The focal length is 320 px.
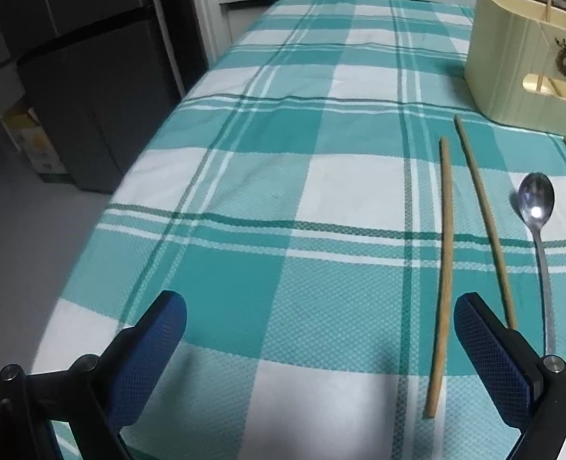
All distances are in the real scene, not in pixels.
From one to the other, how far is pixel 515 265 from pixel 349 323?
0.403 ft

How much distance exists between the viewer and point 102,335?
18.8cm

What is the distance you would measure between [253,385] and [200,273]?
0.083 meters

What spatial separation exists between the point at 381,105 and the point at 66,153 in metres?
1.492

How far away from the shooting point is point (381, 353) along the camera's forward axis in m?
0.163

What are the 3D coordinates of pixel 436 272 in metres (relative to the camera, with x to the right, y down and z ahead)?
(0.096, 0.029, 0.186)

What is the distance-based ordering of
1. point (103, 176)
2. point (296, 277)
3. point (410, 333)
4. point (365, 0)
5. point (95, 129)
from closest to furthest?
point (410, 333) < point (296, 277) < point (365, 0) < point (95, 129) < point (103, 176)

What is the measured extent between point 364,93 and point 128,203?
0.268 m

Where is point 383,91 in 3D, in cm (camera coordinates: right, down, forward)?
(11.0, -15.3, 32.2)

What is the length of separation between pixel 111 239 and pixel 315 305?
0.173 meters

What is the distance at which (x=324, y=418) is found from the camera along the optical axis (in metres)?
0.146

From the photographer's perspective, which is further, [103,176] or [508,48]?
[103,176]

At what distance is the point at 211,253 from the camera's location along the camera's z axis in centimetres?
22.0

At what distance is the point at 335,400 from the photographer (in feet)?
0.494

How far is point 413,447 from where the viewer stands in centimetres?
12.7

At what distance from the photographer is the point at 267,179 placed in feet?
0.845

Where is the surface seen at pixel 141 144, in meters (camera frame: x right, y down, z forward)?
(-0.526, -0.300, 1.075)

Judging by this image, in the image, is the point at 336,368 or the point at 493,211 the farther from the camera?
the point at 493,211

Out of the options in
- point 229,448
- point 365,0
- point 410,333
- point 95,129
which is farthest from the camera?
point 95,129

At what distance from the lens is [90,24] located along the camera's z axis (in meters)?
0.711

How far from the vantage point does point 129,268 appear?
0.220 meters

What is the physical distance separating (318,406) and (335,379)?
18mm

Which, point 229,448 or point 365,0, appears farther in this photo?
point 365,0
